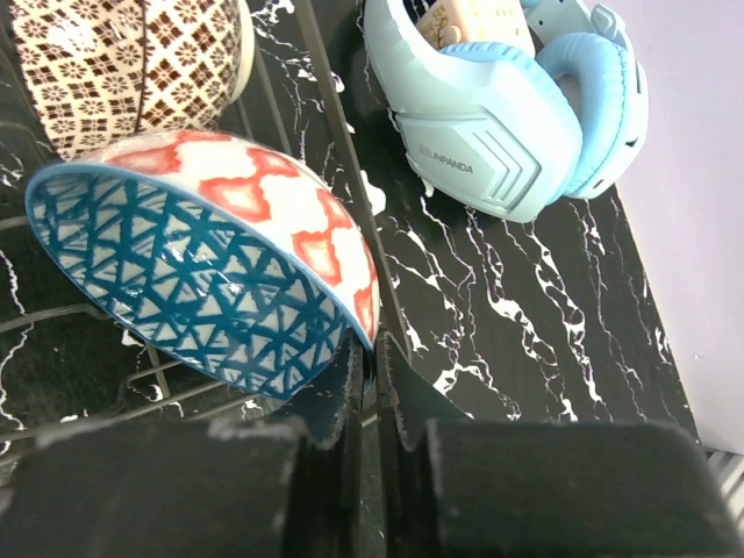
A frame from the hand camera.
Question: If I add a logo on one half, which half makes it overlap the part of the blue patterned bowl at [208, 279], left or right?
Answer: left

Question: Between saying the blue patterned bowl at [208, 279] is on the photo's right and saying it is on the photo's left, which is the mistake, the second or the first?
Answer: the first

